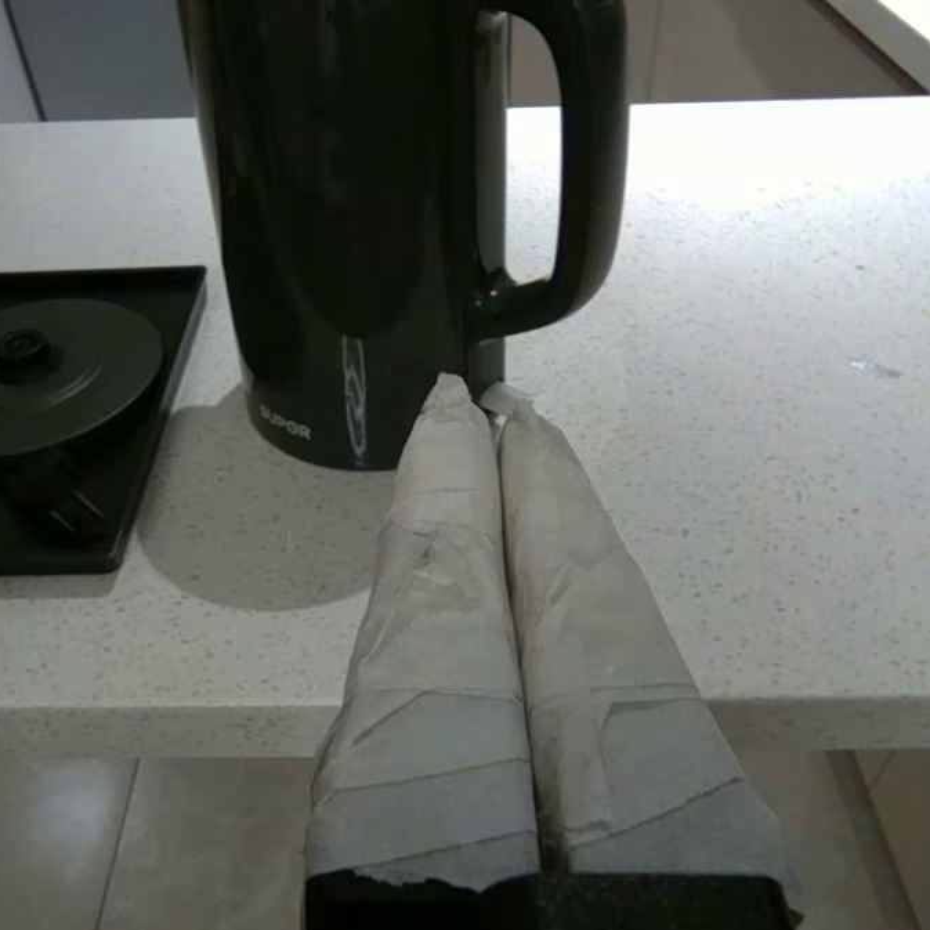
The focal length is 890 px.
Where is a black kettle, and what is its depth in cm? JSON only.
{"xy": [348, 87], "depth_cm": 31.2}
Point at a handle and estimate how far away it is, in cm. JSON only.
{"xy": [594, 181], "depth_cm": 31.3}
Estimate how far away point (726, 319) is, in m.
0.51
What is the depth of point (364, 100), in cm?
31.4
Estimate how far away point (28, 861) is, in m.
1.18
